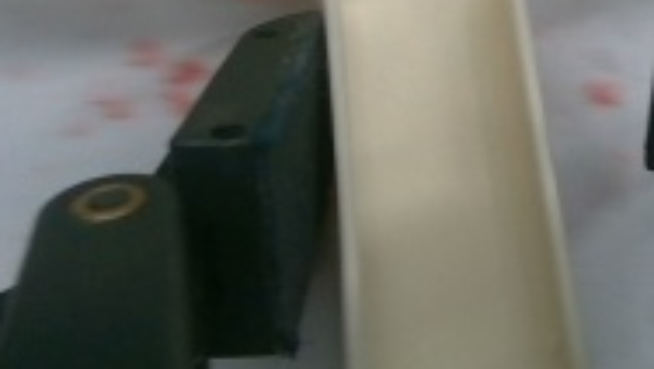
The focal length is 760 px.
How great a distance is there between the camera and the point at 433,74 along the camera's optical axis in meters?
0.10

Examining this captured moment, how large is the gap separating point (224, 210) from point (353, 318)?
0.03 meters

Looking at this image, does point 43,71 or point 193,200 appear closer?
point 193,200

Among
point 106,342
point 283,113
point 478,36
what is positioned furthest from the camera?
point 478,36

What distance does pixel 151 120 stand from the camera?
0.373ft

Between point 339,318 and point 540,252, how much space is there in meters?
0.03

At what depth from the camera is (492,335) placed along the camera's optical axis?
93 millimetres

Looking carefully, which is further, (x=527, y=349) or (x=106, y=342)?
(x=527, y=349)

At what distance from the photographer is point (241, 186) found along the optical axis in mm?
71

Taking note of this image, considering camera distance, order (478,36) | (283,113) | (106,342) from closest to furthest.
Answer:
(106,342)
(283,113)
(478,36)

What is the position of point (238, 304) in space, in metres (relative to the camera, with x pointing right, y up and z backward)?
(-0.008, -0.011, -0.075)

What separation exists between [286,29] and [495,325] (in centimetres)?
4.5

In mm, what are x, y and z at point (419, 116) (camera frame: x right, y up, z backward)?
(12, 9, -97)

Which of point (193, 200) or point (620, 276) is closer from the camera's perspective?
point (193, 200)

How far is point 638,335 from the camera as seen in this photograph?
0.349 feet

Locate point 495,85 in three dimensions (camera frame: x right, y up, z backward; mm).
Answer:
(22, 13, -97)

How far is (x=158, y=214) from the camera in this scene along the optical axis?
0.215ft

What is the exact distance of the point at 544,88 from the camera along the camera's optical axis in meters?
0.11

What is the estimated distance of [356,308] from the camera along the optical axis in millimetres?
91

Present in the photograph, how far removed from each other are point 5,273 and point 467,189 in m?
0.06

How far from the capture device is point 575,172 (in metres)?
0.11

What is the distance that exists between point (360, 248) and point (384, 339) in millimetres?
11
